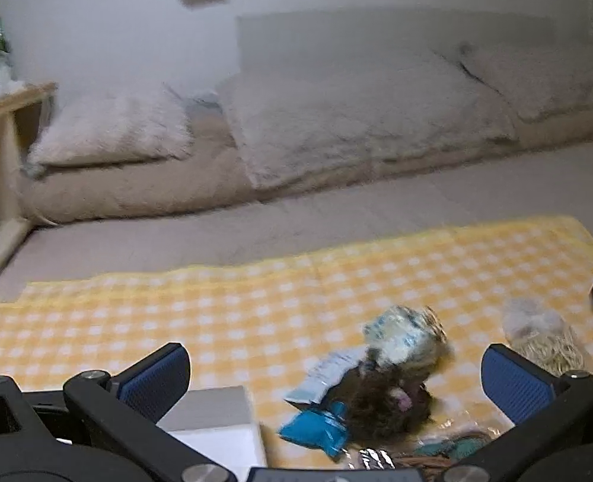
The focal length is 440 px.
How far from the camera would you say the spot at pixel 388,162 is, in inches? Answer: 39.4 inches
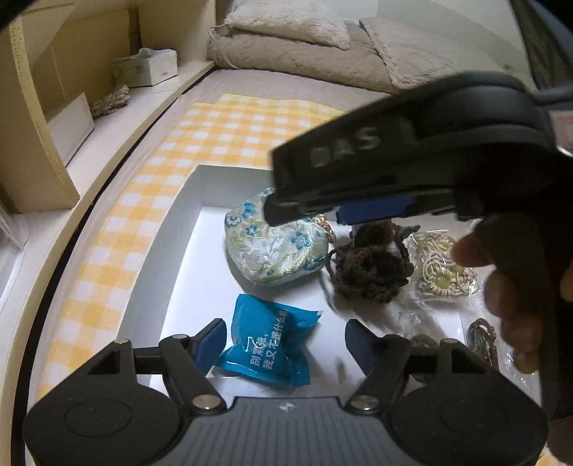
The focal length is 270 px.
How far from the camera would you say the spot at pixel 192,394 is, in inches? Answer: 2.5 inches
